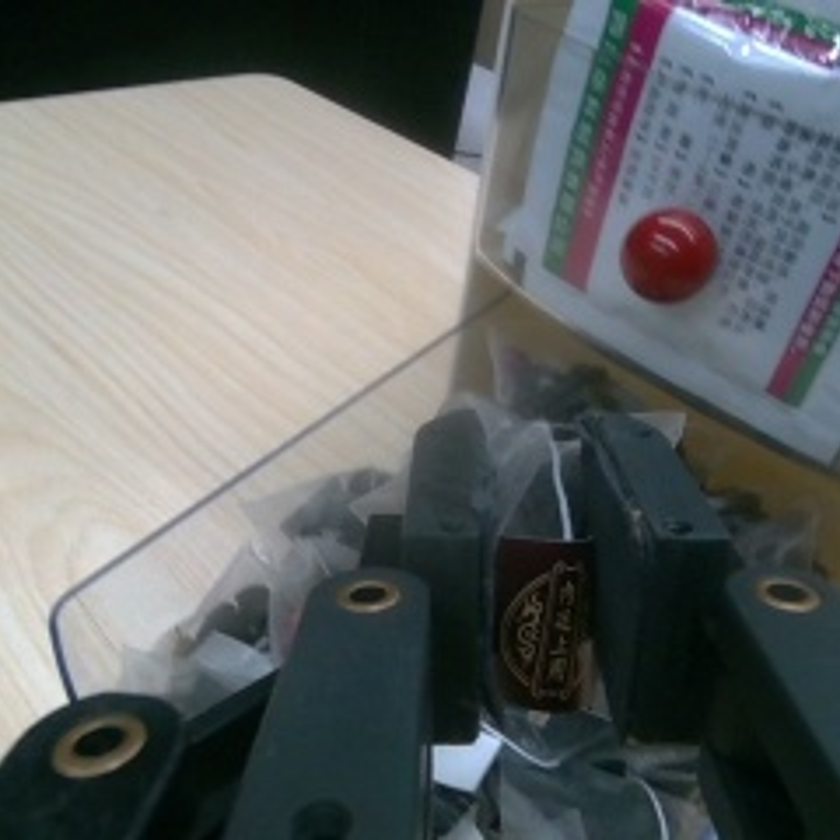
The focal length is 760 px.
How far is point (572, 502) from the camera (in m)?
0.095
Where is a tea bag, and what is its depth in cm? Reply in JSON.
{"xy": [544, 614], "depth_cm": 8.9}
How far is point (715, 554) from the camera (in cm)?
7.4
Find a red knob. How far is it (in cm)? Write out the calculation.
Location: (670, 253)
Edge pixels: (621, 255), (715, 255)
Size in the image = 715 - 621 = 94 px
Real size ≈ 1.7 cm
Depth = focal length · real size / size in the image = 760 · 1.7 / 94 = 13.7 cm
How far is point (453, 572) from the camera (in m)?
0.076
